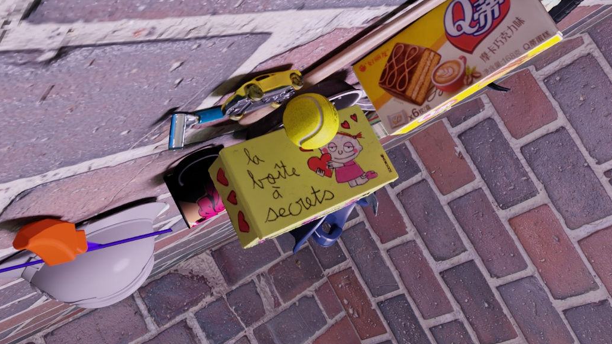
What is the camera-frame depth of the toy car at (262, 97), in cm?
57.0
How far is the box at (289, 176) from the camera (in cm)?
71.4
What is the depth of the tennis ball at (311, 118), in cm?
64.5
